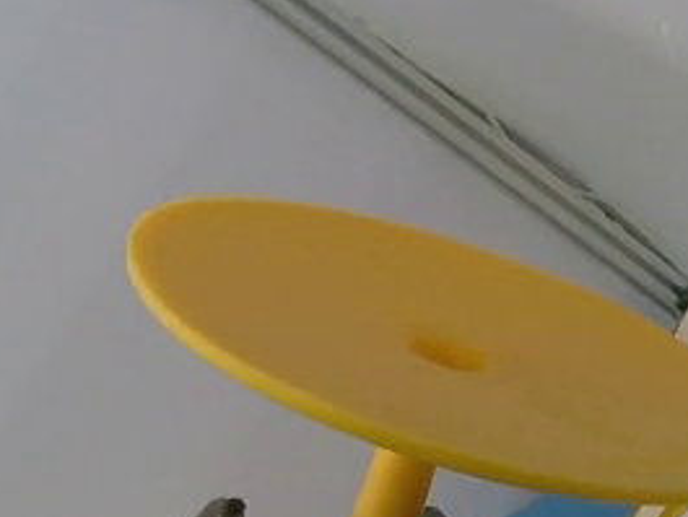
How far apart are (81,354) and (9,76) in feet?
0.71

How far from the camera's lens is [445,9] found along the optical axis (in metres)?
0.78

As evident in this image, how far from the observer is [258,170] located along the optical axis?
0.85m

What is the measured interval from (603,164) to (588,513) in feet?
0.96

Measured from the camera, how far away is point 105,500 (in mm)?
798

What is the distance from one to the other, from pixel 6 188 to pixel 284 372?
73.1cm

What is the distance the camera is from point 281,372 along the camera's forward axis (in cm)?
9.8

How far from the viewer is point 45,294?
2.584 feet

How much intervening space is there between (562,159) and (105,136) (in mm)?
388

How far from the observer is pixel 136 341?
31.96 inches

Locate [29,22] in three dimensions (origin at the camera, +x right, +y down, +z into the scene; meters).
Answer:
(-0.238, -0.177, 0.795)

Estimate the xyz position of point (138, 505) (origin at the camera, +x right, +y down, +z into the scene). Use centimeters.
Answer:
(-16.6, 19.9, 80.7)

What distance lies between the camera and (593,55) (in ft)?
2.39

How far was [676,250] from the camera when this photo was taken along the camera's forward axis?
0.94 meters

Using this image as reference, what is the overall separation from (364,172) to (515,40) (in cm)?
18.1

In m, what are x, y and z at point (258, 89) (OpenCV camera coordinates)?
(-0.070, -0.135, 0.852)

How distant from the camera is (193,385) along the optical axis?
0.82 m

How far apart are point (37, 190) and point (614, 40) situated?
0.43m
